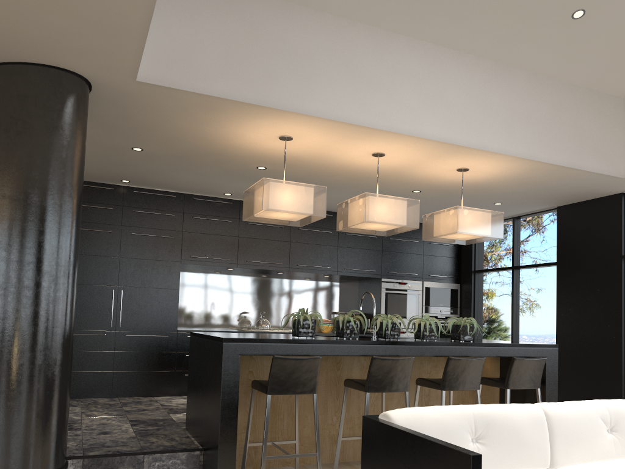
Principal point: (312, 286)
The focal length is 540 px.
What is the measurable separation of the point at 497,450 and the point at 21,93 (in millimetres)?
3448

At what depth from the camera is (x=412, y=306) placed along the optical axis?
26.2 feet

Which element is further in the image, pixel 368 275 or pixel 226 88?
pixel 368 275

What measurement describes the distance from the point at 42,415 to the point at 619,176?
547 cm

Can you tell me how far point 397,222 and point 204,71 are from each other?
197 centimetres

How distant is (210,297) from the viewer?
7478 mm

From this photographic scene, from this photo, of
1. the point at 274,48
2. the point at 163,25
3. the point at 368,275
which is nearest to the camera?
the point at 163,25

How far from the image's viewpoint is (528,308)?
23.7ft

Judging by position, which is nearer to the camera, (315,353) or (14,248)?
(14,248)

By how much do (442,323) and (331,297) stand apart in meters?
1.72

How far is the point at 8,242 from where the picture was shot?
3.27 m

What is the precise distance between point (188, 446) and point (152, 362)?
102 inches

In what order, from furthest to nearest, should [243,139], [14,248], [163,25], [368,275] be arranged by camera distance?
[368,275] > [243,139] > [163,25] > [14,248]

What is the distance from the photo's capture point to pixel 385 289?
25.6 ft

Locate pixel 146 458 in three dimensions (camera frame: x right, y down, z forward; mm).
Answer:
(-1190, 1235, 3855)

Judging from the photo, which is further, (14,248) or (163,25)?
(163,25)

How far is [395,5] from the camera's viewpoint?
4107mm

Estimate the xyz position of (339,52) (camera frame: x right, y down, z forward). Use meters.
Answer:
(0.20, -1.80, 4.15)

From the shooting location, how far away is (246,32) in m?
3.86

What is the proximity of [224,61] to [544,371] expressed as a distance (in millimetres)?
3746

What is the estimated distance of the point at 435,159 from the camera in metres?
4.98

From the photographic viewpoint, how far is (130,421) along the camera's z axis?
4975 millimetres

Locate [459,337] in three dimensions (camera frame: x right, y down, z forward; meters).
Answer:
(1.31, 0.45, 4.78)
